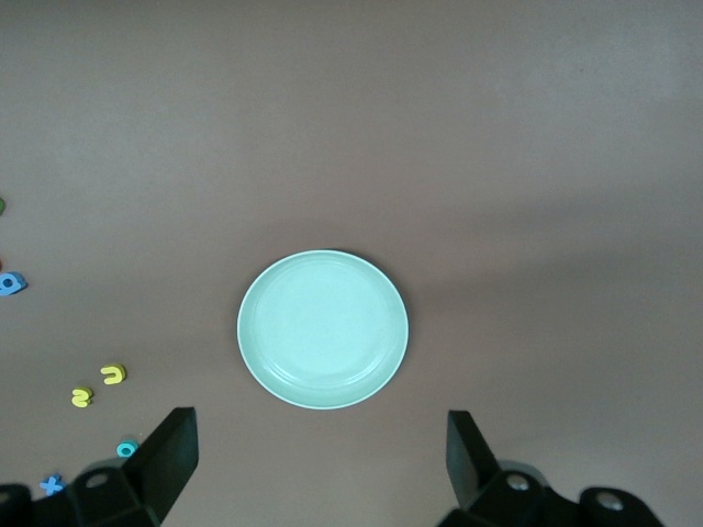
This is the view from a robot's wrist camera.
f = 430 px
1. please estimate depth for the surface at [678, 220]
Report lengths in cm. Use a full sentence.
From the lens, the surface at [678, 220] is about 49.0 centimeters away.
2. please estimate depth for the surface at [26, 479]
Report lengths in cm. Use a full sentence.
From the lens, the surface at [26, 479] is about 56.6 centimeters away.
3. please estimate depth for the surface at [531, 147]
Report lengths in cm. Use a full sentence.
From the lens, the surface at [531, 147] is about 47.0 centimeters away.
4. please estimate depth for the surface at [575, 94]
Report lengths in cm. Use a full sentence.
From the lens, the surface at [575, 94] is about 45.8 centimeters away.
